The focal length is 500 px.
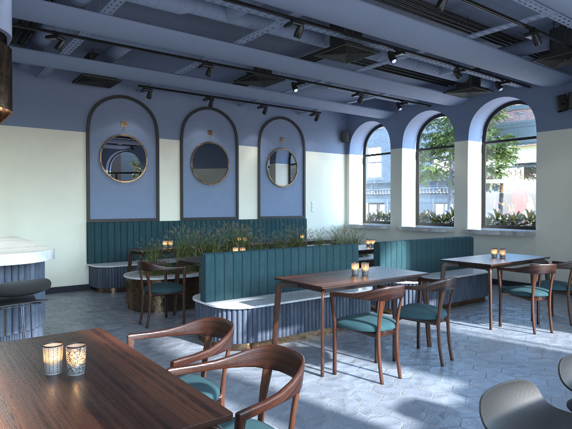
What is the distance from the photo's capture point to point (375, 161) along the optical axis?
1198 centimetres

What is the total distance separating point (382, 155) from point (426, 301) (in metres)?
7.18

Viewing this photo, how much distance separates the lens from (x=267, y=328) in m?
5.00

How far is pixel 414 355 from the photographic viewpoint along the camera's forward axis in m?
4.76

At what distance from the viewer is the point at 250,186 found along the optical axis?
10.4 meters

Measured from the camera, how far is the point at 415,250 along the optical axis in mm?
7039

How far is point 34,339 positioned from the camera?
8.31 feet

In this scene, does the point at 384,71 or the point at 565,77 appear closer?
the point at 565,77

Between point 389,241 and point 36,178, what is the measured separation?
18.5 feet

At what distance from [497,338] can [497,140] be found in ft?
17.2

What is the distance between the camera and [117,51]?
696cm

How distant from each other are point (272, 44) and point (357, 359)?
500 centimetres

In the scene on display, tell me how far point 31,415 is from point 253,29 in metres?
5.28

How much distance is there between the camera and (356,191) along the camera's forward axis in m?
12.2

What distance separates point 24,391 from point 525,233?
8.25 m

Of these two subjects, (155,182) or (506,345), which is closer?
(506,345)

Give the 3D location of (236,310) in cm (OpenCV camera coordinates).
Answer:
(-49, 95, 486)

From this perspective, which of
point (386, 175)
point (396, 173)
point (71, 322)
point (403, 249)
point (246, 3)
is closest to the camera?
point (246, 3)

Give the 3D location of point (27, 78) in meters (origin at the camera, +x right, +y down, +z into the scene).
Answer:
(-4.10, -2.15, 7.84)

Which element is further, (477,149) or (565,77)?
(477,149)

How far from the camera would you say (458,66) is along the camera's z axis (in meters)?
7.18

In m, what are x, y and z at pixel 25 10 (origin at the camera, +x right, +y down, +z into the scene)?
(-2.61, -2.05, 4.96)

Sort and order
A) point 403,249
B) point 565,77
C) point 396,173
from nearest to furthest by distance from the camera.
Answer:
1. point 403,249
2. point 565,77
3. point 396,173
